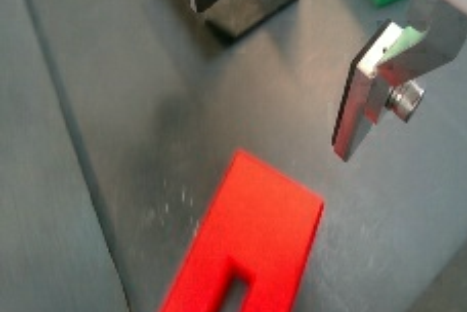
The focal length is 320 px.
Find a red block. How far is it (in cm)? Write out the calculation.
Location: (259, 226)
Opposite edges: (189, 252), (291, 301)
Size in pixels = √((291 − 189)² + (301 − 252)²) = 113 px
Actual size ≈ 6.2 cm
Depth = focal length × actual size ÷ size in pixels = 320 × 6.2 ÷ 113 = 17.6 cm
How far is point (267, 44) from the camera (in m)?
0.29
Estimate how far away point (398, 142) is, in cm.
24.4
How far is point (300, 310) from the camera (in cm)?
19.4
